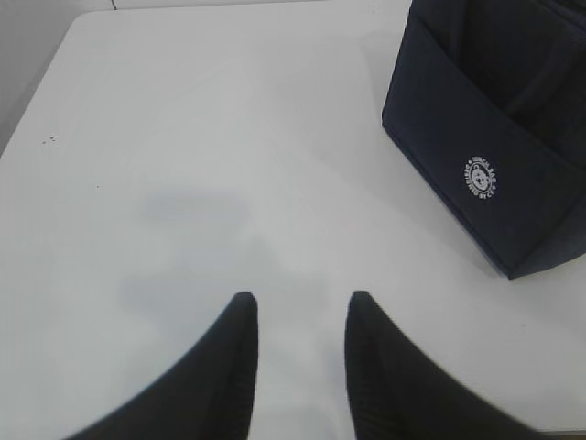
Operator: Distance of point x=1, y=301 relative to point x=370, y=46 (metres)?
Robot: ~0.453 m
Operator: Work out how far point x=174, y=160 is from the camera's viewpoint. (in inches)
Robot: It's about 17.3 in away.
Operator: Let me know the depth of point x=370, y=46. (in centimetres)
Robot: 53.7 cm or so.
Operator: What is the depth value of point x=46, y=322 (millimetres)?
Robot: Around 344 mm.
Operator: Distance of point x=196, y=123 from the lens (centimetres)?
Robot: That's 47.1 cm.
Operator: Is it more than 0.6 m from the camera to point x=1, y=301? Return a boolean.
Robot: false
